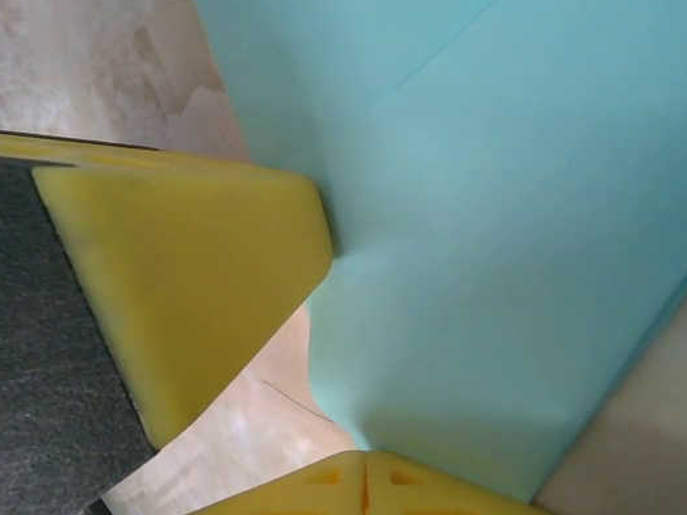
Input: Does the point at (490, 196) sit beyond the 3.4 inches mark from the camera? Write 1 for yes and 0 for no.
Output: 0
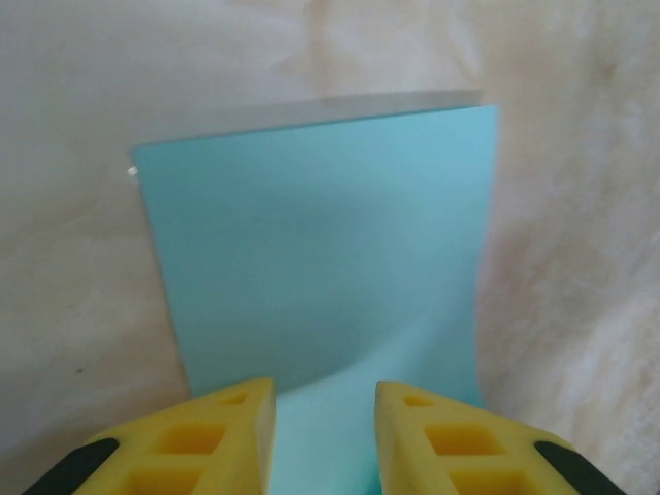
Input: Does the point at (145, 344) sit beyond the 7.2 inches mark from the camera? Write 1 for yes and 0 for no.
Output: 0
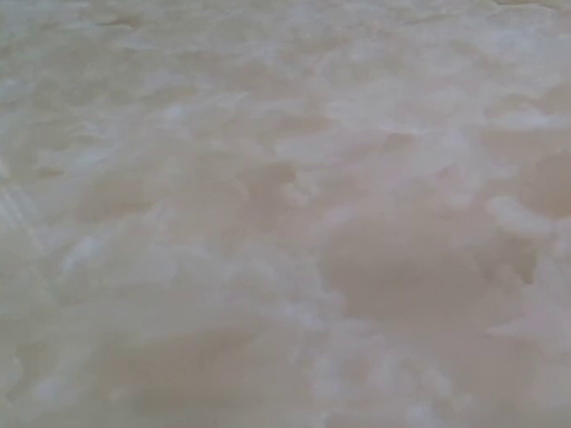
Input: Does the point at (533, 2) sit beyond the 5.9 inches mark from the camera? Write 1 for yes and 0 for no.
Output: 1
